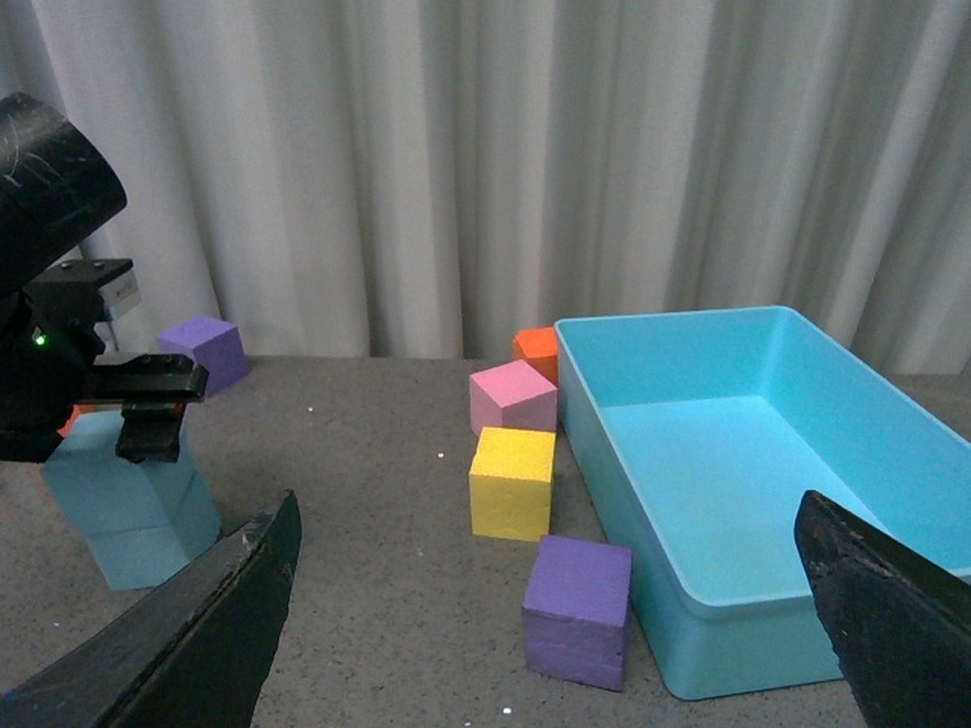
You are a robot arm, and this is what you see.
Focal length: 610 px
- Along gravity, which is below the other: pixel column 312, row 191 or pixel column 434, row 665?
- pixel column 434, row 665
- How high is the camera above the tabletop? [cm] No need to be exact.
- 35 cm
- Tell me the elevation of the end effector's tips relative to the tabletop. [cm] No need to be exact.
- 28 cm
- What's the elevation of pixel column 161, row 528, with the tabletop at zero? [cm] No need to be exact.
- 6 cm
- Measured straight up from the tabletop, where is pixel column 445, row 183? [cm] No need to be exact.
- 20 cm
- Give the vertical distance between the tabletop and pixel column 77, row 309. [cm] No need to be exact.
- 22 cm
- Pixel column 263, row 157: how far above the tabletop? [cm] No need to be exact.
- 23 cm
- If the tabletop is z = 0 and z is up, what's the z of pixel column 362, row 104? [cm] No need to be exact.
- 27 cm
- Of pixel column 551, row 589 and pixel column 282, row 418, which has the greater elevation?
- pixel column 551, row 589
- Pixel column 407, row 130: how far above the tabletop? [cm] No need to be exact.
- 25 cm
